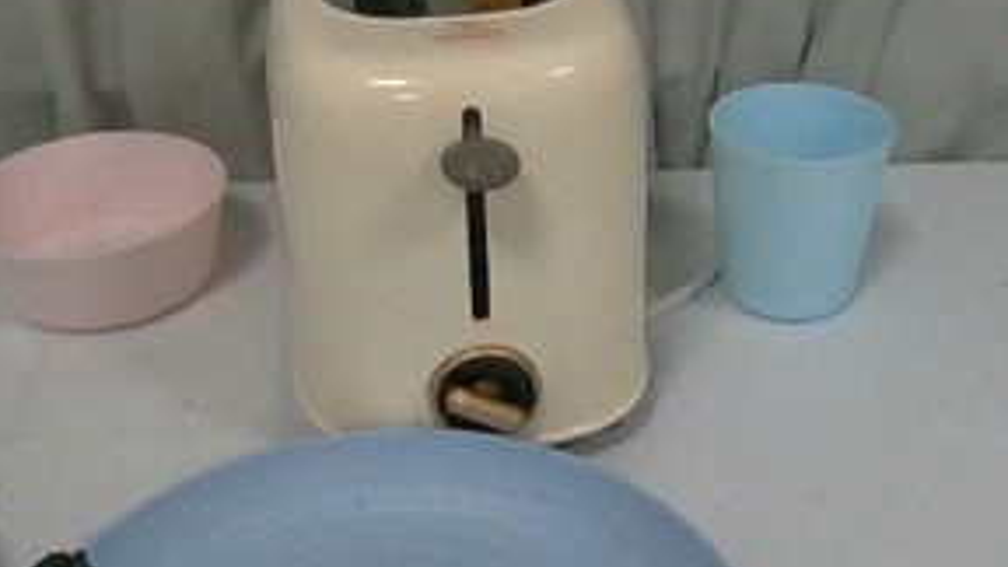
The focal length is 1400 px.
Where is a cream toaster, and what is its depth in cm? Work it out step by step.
Pixel: (456, 141)
Opposite edges: (274, 162), (645, 162)
Size in pixels = 645 - 274 = 371 px
Actual size ≈ 12.6 cm
Depth = focal length * actual size / size in pixels = 1400 * 12.6 / 371 = 47.5 cm
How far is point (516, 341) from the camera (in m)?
0.487
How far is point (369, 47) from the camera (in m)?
0.458
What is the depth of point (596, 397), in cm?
50.5
